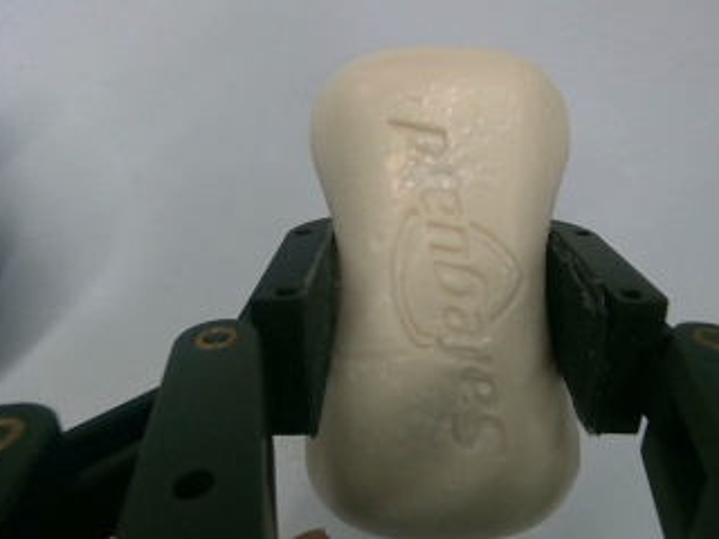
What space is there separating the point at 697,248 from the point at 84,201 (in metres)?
0.23

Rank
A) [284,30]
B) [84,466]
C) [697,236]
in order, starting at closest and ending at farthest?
1. [84,466]
2. [697,236]
3. [284,30]

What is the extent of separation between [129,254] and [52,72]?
80 mm

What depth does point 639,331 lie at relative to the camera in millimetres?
69

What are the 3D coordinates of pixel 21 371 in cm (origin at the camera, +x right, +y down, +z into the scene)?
(-11.6, 3.5, 17.9)

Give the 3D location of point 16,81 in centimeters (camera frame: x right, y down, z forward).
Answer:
(-13.0, -7.2, 19.9)

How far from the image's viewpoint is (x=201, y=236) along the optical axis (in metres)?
0.18

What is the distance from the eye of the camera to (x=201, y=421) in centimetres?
6.0

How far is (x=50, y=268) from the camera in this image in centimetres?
18.5

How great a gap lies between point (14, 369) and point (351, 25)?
17.6 cm

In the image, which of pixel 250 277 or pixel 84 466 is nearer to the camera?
pixel 84 466

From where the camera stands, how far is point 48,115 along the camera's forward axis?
19.6 cm

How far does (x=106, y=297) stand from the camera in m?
0.18

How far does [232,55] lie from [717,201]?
196 millimetres

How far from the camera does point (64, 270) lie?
0.605 feet

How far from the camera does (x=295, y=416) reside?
0.08 meters

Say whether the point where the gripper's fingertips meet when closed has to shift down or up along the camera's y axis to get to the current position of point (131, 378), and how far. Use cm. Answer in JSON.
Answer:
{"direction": "down", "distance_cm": 4.2}

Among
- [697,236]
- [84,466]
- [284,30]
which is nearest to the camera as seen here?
[84,466]

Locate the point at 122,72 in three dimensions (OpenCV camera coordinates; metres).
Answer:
(-0.091, -0.076, 0.197)

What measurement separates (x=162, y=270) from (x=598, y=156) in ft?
0.55

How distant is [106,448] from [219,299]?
0.366ft

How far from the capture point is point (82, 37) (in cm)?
20.0

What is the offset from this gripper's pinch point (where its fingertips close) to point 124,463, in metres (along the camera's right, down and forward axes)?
(-0.046, 0.031, -0.039)

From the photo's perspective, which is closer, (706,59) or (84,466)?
(84,466)

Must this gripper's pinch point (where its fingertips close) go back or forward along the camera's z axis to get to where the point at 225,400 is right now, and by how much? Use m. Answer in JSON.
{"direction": "back", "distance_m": 0.044}

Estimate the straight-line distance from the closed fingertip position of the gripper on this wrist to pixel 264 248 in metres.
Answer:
0.09
